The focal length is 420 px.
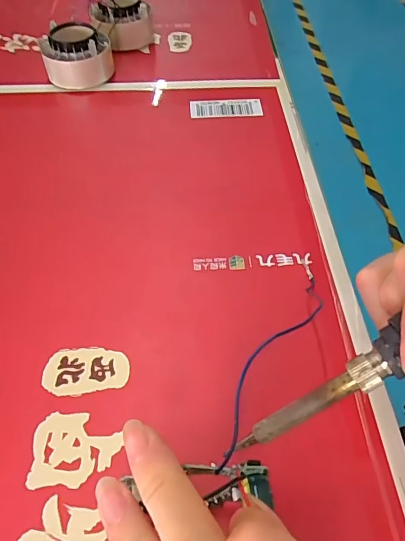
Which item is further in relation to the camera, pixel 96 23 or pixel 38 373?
pixel 96 23

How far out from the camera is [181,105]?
15.61 inches

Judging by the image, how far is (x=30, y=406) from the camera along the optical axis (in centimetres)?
22.6

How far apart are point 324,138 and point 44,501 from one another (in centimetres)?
173.1

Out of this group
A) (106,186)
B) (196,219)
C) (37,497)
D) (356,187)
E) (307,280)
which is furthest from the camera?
(356,187)

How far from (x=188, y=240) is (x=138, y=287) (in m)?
0.052

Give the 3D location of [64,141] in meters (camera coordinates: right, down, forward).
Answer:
(-0.128, -0.120, 0.387)

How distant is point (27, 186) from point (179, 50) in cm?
23.7

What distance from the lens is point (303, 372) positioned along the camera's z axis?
23.6 centimetres

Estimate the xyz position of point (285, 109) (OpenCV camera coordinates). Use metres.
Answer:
(0.077, -0.149, 0.388)

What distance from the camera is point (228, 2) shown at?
1.727 feet

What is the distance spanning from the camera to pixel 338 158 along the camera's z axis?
1673mm

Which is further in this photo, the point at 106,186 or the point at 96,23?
the point at 96,23

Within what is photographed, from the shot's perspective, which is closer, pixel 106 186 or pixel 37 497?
pixel 37 497

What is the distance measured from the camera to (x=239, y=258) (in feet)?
0.939

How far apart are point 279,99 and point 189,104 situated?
0.088 metres

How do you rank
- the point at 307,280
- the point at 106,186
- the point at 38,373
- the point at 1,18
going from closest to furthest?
the point at 38,373 < the point at 307,280 < the point at 106,186 < the point at 1,18

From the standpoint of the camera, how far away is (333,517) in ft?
0.692

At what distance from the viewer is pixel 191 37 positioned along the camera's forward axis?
0.471m

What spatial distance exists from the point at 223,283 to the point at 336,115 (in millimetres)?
1730

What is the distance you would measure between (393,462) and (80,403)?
16.5cm

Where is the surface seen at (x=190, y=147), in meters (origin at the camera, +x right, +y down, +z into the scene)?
(-0.011, -0.111, 0.377)

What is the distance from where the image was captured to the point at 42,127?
39.2 cm
